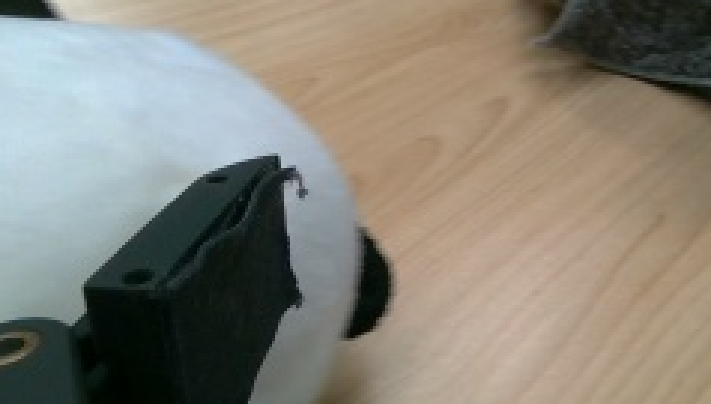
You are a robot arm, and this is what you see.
The camera's distance to the surface at (694,43) comes out to 12.8 inches.
The camera's distance to the surface at (440,40) comes out to 13.4 inches.
The camera's distance to the surface at (303,345) comes out to 5.7 inches.
The camera's distance to the surface at (237,34) comes out to 12.9 inches.
The camera's distance to the surface at (165,327) comes out to 2.8 inches.
The camera's distance to the surface at (437,97) comes out to 12.1 inches.
A straight line from the surface at (165,327) to the surface at (237,34) would be 10.9 inches long.
